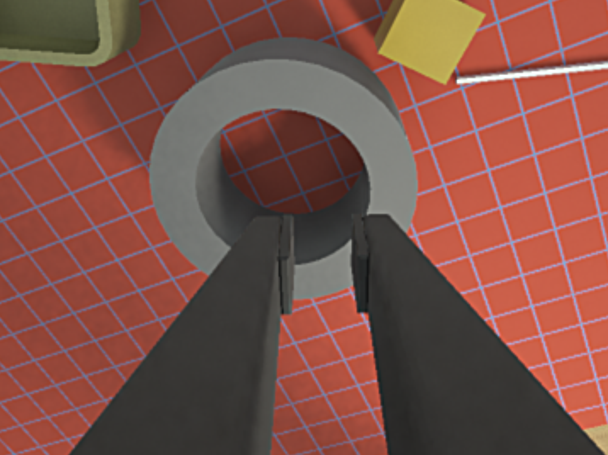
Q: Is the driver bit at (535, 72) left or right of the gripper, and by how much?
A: It's 10.3 cm right.
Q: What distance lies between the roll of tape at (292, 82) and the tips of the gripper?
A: Around 10.4 cm to the roll of tape at (292, 82).
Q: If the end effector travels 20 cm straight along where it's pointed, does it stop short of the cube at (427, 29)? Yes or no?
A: no
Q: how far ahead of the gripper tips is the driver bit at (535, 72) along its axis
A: 14.2 cm more.
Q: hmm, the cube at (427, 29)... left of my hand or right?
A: My answer: right.
